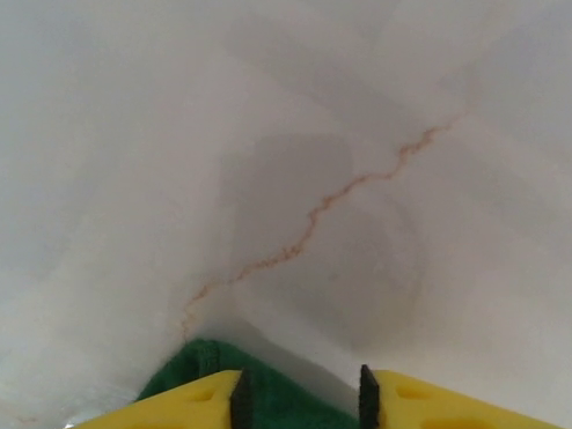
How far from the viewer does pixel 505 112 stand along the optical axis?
96mm

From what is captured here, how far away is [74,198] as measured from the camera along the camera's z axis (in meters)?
0.10

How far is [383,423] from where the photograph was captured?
0.225 ft

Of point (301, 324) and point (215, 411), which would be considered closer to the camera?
point (215, 411)

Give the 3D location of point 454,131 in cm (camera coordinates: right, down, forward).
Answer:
(3.6, -1.8, 9.6)

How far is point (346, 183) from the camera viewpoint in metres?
0.10

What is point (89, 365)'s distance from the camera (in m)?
0.10

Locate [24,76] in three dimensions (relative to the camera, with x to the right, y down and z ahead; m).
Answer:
(-0.054, -0.029, 0.096)

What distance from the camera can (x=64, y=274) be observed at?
0.324ft

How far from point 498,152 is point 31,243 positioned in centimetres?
10.2

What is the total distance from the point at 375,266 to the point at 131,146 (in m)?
0.06

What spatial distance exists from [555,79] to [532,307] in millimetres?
50

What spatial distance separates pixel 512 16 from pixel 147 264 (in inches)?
3.68

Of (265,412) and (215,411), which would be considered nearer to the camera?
(215,411)

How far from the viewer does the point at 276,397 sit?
10.1 cm

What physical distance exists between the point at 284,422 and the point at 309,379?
1.2cm

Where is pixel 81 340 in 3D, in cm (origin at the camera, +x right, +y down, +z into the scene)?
(-4.5, 2.8, 10.0)

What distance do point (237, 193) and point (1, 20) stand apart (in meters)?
0.06

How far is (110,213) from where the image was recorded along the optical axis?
98 millimetres

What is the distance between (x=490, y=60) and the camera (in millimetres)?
95
